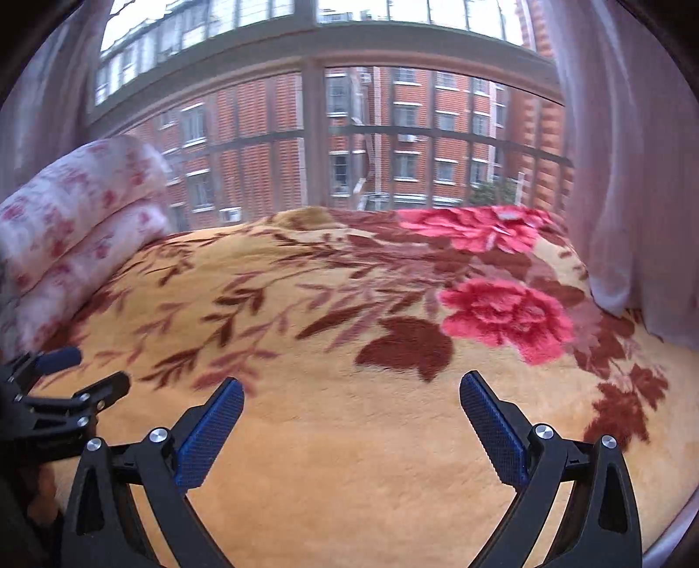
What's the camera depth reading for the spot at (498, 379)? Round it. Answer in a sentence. Its depth is about 23 cm.
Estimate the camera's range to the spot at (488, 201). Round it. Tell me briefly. Close to 67 cm.
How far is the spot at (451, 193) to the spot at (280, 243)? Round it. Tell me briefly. Roughly 50 cm in a straight line.
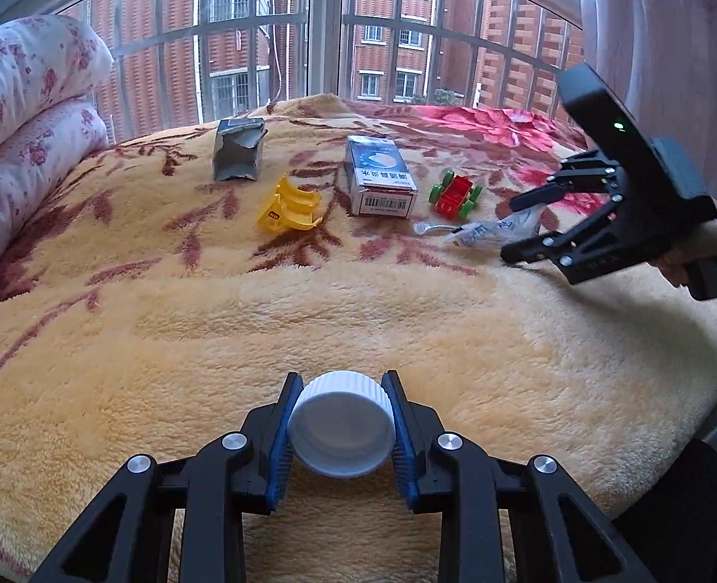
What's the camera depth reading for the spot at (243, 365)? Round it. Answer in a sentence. Its depth is about 13 cm.
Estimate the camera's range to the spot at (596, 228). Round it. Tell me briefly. Close to 17 cm.
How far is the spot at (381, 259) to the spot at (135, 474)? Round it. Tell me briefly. Roughly 19 cm in a straight line.
